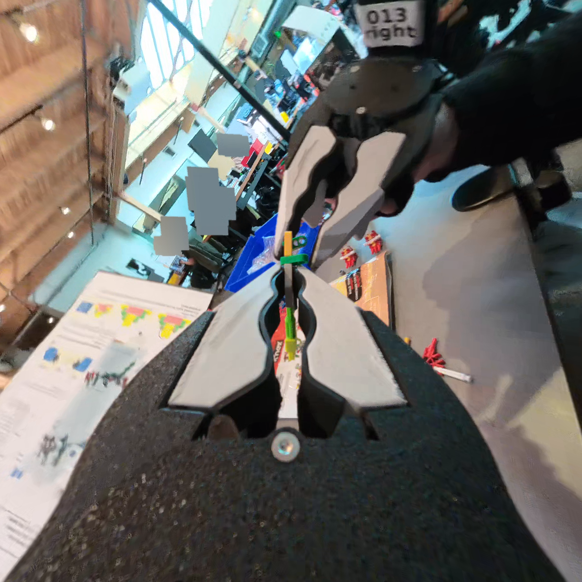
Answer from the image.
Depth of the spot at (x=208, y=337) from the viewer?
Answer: I'd say 8.4 cm.
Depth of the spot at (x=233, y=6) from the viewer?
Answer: I'd say 489.1 cm.
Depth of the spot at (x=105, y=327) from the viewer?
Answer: I'd say 45.3 cm.
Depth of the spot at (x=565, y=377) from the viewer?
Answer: I'd say 18.4 cm.
